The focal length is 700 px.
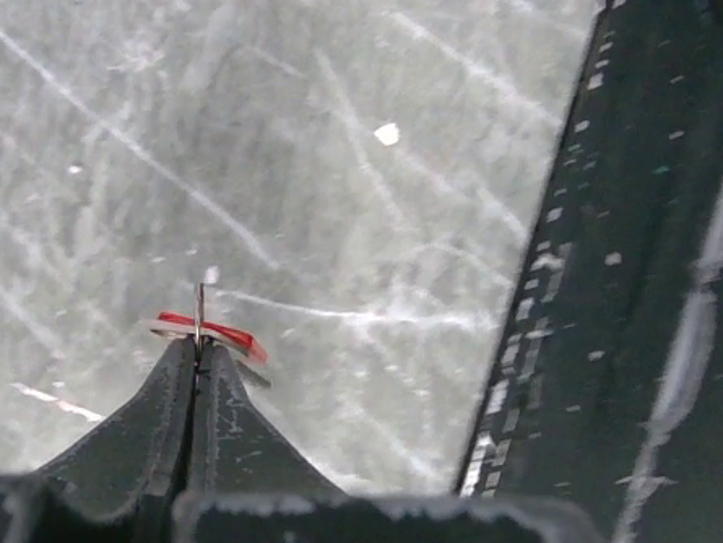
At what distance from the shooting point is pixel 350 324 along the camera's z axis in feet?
1.073

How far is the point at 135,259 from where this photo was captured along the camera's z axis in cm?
33.9

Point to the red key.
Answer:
[221, 335]

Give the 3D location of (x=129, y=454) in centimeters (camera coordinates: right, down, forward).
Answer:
(-2.8, 2.2, 8.2)

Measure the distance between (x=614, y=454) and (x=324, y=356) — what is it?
4.97 inches

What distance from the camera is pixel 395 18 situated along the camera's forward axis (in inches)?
13.43

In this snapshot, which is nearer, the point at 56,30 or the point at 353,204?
the point at 353,204

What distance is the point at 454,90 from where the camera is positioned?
335 millimetres

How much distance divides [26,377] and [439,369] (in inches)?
8.07

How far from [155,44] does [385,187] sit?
14.2cm

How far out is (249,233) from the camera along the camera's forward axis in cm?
33.6

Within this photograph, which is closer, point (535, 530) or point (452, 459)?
point (535, 530)

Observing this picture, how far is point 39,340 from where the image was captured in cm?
33.8

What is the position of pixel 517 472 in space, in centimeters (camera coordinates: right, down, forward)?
(6.4, 8.5, 31.4)

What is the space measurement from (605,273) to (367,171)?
0.363ft

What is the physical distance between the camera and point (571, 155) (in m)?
0.327

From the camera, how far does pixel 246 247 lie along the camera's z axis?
0.335 m
